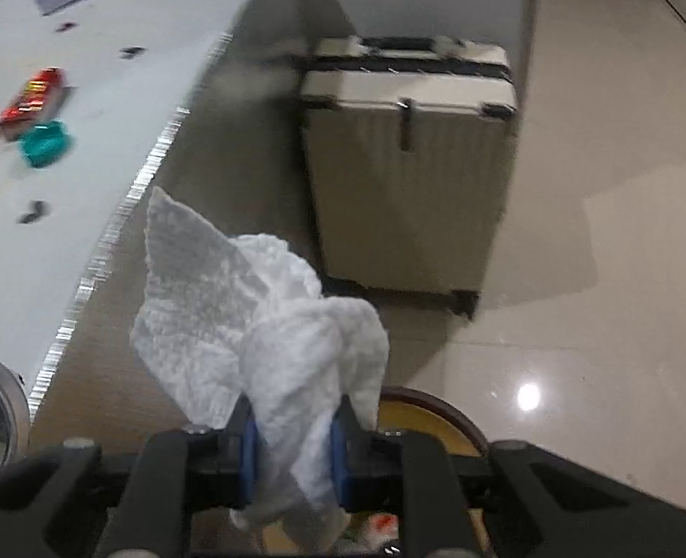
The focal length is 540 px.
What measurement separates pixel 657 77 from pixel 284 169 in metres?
1.676

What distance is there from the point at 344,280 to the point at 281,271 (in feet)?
3.401

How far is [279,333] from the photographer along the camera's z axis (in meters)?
0.127

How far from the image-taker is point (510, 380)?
1.086 metres

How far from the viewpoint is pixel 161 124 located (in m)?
0.459

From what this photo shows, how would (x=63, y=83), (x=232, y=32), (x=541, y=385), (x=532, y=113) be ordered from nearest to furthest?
(x=63, y=83) < (x=232, y=32) < (x=541, y=385) < (x=532, y=113)

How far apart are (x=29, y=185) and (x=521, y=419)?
954 millimetres

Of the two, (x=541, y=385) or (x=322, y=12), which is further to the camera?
(x=541, y=385)

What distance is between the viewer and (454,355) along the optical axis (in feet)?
3.708

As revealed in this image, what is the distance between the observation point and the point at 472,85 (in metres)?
0.810

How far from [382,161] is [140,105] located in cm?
48.1

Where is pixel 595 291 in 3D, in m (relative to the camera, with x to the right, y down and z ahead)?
(0.600, 0.031, 1.192)

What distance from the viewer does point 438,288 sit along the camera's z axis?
1146 millimetres

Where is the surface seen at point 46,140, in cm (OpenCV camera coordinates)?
(-28.1, -13.2, 45.2)

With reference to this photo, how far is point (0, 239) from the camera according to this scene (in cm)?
39.1

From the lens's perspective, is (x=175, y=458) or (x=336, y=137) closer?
(x=175, y=458)

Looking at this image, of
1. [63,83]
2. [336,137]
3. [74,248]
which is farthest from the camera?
[336,137]

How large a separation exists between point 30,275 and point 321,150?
601 mm

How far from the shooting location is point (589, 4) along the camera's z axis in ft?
6.868

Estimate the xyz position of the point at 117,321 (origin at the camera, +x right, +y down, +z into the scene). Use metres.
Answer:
(-0.168, 0.032, 0.383)

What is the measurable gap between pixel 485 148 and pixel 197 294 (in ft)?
2.490

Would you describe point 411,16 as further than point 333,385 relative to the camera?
Yes

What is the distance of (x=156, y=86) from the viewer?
0.503 meters
